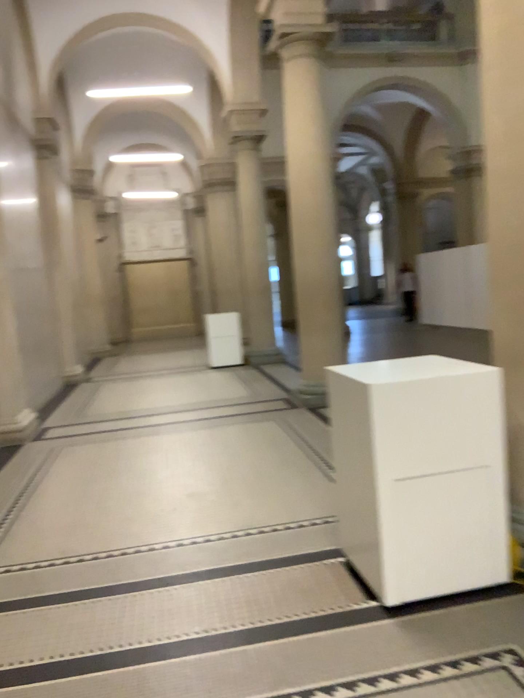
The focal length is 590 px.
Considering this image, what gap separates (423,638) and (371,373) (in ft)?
3.55

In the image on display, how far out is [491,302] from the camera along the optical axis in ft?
9.48

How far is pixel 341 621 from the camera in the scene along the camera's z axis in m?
2.46

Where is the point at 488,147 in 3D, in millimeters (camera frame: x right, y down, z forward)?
(1061, -941, 2766)

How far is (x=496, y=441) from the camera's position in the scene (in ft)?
8.38

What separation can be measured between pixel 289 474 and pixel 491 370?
2.21 metres

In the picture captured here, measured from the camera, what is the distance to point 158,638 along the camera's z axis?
2463 mm

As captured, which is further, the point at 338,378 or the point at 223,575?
the point at 223,575

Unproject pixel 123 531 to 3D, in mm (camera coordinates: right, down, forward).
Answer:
(-863, 1138, 3617)

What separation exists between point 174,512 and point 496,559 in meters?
2.04

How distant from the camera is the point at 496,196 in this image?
9.04 feet

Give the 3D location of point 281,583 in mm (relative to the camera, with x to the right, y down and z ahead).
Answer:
(87, 1137, 2824)

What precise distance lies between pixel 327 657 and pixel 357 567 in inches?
22.7

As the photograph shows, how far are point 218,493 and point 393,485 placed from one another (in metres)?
1.90

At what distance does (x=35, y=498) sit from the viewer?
4.32 meters

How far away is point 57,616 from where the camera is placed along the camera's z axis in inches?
106

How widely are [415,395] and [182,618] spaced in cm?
141

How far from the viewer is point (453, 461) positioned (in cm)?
253

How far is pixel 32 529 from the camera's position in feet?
12.4
